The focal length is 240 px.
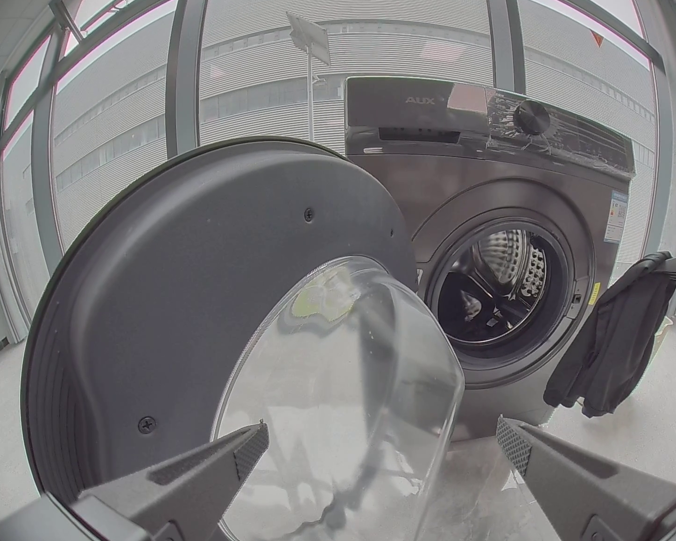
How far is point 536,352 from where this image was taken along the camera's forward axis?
0.418 m

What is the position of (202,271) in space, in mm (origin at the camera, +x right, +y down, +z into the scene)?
(-54, -1, 92)

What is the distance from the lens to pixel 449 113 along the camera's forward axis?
0.299 metres

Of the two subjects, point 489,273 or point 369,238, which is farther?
point 489,273

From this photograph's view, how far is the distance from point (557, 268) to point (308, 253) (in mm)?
503

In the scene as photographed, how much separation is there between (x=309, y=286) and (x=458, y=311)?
71.3 cm

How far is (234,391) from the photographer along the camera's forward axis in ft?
0.349

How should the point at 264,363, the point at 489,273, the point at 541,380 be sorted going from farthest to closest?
the point at 489,273, the point at 541,380, the point at 264,363

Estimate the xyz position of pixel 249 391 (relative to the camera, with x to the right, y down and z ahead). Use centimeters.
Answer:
(-4.8, 6.2, 11.5)

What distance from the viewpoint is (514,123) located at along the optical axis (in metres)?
0.286

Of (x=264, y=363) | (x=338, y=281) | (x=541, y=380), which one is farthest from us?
(x=541, y=380)

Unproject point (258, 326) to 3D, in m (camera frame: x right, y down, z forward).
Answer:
(-0.041, 0.028, 0.120)

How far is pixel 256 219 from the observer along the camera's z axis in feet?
0.367

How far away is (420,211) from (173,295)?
0.348 m

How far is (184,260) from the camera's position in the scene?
85mm

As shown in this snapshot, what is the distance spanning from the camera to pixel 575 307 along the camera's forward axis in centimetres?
37.0

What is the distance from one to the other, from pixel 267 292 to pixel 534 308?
599 mm

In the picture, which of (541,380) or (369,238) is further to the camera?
(541,380)

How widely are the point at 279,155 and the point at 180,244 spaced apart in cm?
7.3

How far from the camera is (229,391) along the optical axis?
104 mm

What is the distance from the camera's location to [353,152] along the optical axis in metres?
0.343

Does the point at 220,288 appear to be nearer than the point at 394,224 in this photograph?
Yes

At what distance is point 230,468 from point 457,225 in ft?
1.323
